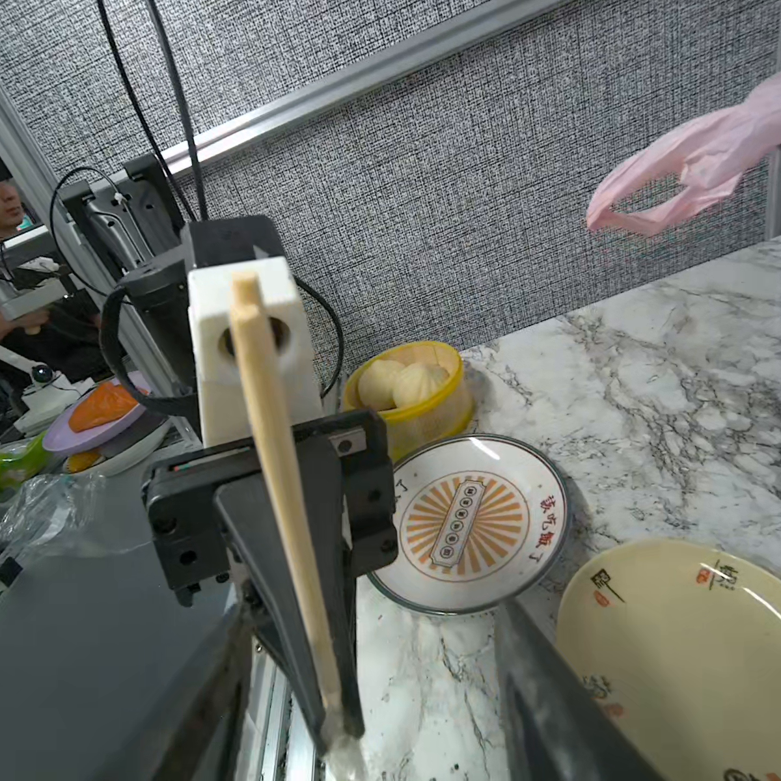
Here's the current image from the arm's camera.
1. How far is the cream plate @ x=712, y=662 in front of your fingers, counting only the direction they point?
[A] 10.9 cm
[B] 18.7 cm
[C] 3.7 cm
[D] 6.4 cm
A
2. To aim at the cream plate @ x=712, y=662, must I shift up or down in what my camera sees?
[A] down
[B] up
A
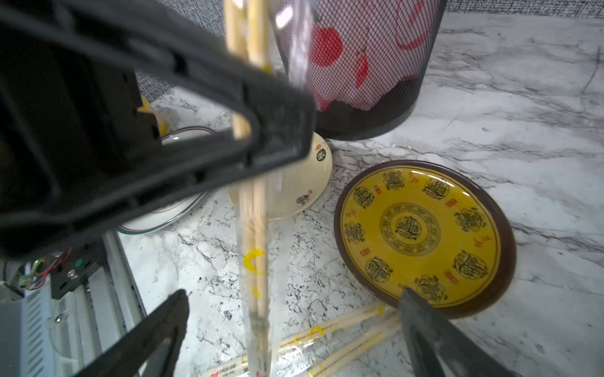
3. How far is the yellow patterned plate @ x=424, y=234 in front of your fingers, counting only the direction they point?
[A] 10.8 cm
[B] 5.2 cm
A
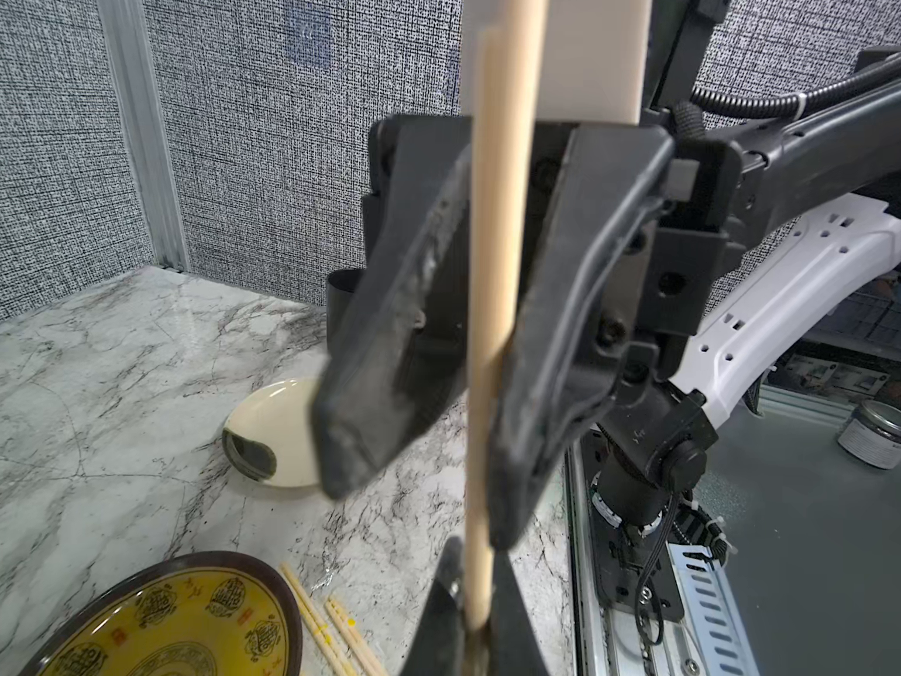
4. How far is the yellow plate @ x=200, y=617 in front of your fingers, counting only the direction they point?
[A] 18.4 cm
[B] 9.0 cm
B
